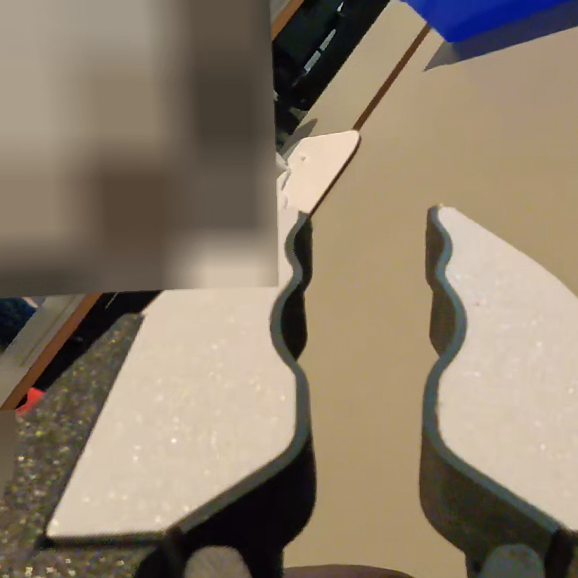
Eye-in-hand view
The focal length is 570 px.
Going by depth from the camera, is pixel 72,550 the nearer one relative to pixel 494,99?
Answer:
Yep.
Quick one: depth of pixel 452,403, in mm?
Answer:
77mm.
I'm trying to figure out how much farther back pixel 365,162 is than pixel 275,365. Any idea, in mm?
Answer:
347mm.
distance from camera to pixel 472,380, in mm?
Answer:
81mm.
